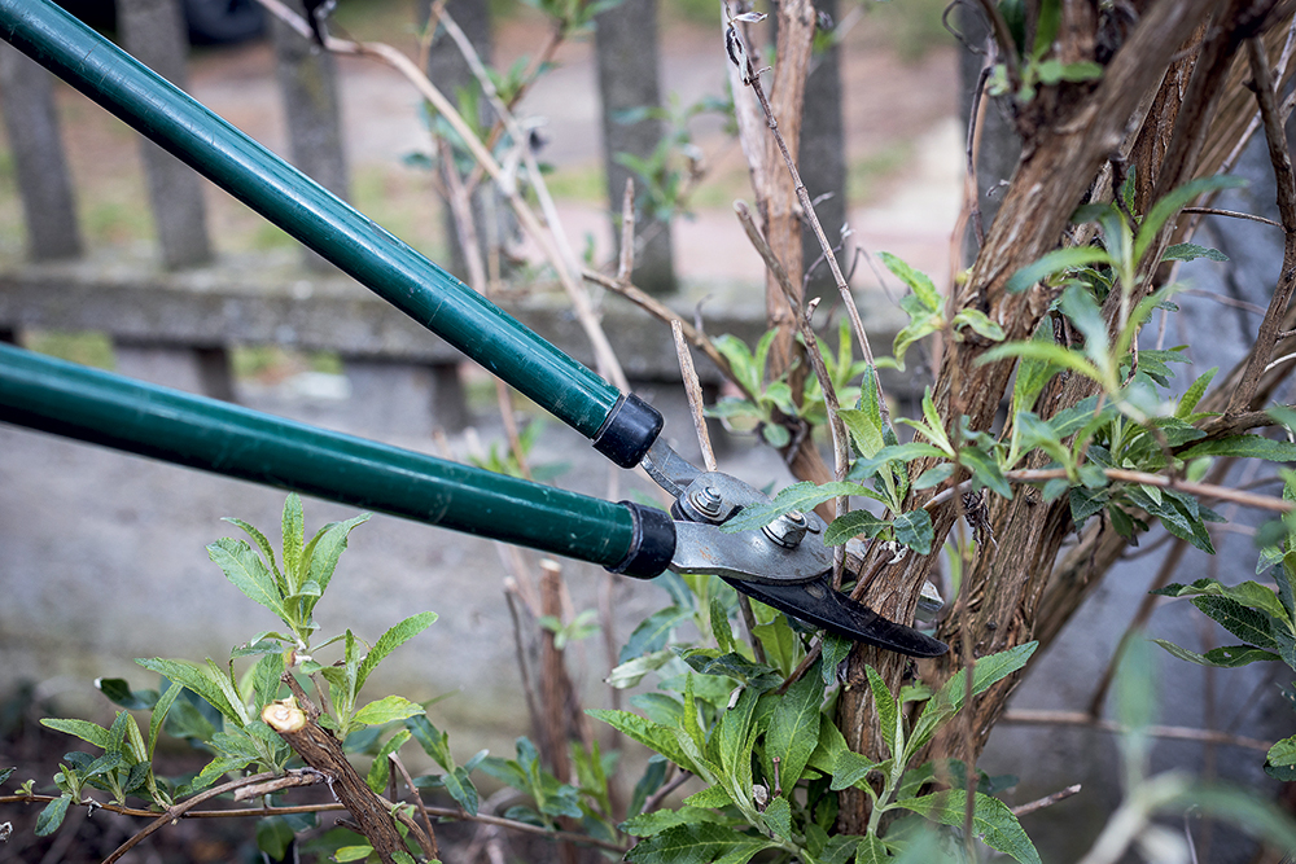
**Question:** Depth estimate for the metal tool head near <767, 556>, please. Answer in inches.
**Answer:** I'd estimate 26.8 inches.

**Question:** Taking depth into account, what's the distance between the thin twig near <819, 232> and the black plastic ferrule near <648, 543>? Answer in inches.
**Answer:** ~7.1 inches

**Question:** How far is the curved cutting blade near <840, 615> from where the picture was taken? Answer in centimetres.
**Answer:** The camera is 67.0 centimetres from the curved cutting blade near <840, 615>.

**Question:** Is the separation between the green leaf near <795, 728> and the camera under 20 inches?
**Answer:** No.

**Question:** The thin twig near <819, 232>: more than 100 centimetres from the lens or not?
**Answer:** No.

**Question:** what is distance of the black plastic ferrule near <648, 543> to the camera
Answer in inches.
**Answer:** It's roughly 24.8 inches from the lens.

